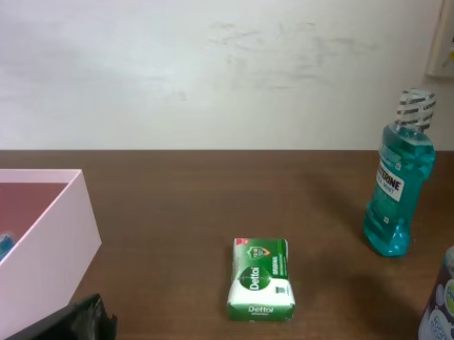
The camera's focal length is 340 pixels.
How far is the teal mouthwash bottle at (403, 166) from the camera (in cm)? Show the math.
Real size ≈ 17.6 cm
Endpoints: (385, 255), (420, 89)
Apparent size = √((420 - 385)² + (255 - 89)²) = 170 px
Distance from the camera = focal length · real size / apparent size = 340 · 17.6 / 170 = 35.2 cm
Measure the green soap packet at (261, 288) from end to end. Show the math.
Real size ≈ 7.9 cm
Endpoints: (261, 239), (261, 320)
Apparent size = 320 - 239 = 81 px
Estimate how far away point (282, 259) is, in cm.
32.1
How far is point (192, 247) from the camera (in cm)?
38.3
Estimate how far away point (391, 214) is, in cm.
36.8
